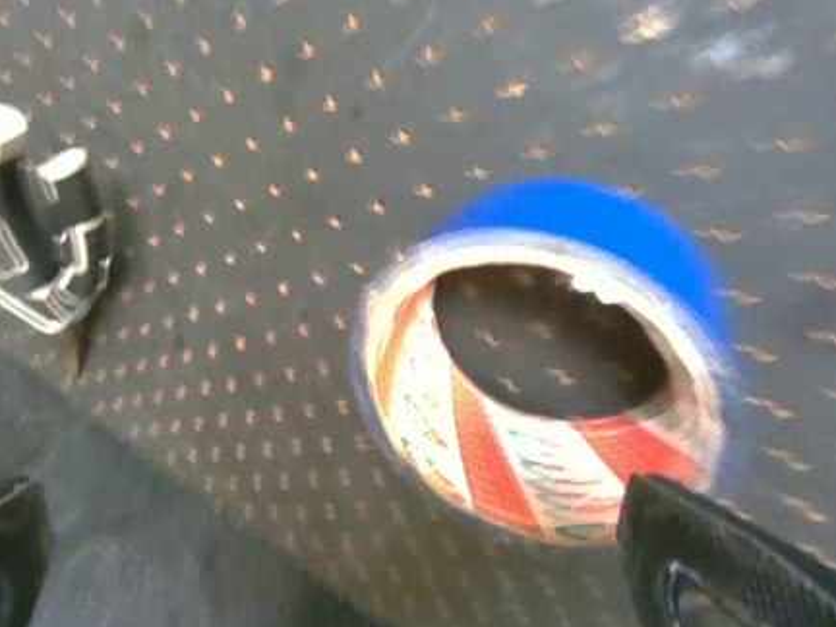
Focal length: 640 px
[request] How far must the arm move sideways so the gripper is aligned with the pegboard seen at (298, 93)?
[reply] left 1.4 cm
[request] How far forward is the pegboard seen at (298, 93), measured from the fingertips along where the gripper points?
[reply] ~13.1 cm
[request] How far vertically does the pegboard seen at (298, 93) sit from the gripper's forward line, in the gripper's own frame?
[reply] up 3.4 cm
